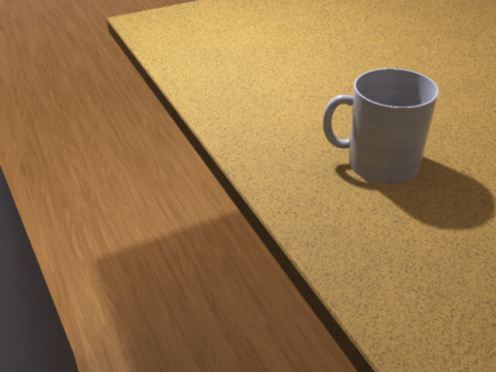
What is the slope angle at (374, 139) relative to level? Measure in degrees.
88
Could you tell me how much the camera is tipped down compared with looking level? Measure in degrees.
39
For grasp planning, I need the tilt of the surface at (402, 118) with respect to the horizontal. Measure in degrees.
89
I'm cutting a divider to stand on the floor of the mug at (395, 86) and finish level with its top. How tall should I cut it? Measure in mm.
93
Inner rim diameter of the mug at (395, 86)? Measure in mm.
82
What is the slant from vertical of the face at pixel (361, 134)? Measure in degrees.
2
